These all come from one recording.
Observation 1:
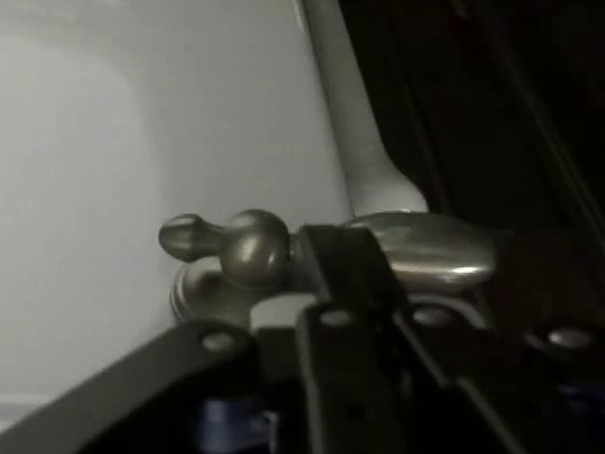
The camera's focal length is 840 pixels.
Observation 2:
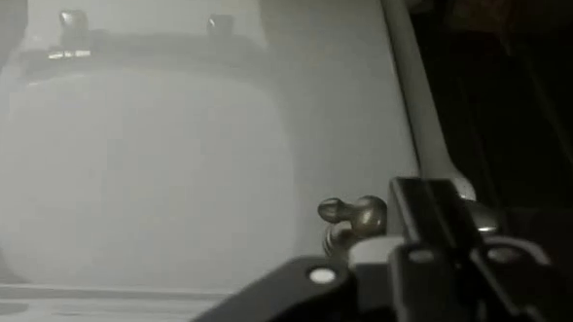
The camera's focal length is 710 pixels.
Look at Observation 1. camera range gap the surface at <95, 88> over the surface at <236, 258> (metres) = 0.09
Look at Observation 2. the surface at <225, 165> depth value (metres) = 0.40
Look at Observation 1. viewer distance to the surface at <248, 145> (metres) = 0.29
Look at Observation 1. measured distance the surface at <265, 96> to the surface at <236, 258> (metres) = 0.12
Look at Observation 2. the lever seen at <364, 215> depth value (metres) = 0.33
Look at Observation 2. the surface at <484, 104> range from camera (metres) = 0.74
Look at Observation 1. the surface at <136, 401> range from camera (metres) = 0.10
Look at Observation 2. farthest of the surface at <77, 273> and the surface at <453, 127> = surface at <453, 127>
